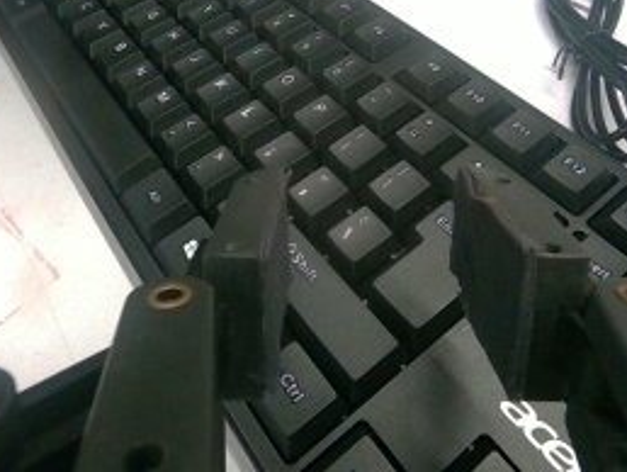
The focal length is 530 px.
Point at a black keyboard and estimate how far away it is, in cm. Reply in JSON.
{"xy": [212, 64], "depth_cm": 19.1}
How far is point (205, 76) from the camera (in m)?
0.190
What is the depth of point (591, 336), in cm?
6.8
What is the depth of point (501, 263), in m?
0.081
